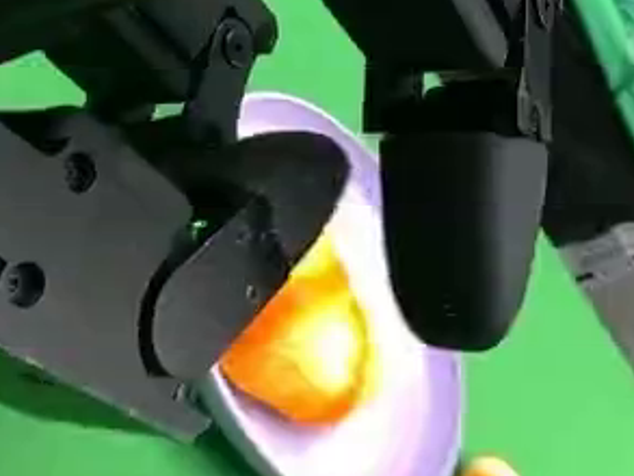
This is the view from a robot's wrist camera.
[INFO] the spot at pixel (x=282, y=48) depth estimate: 0.473 m
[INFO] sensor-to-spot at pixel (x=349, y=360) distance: 0.345 m
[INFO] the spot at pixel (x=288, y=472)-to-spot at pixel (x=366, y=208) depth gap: 0.143 m
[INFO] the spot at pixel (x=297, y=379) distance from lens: 0.331 m
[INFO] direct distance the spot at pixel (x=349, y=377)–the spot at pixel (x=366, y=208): 0.143 m
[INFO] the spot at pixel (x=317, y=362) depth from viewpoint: 0.333 m
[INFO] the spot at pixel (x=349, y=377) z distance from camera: 0.346 m
